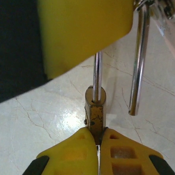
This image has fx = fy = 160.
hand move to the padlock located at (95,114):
0.2 cm to the left, 1.6 cm up, 0.3 cm forward
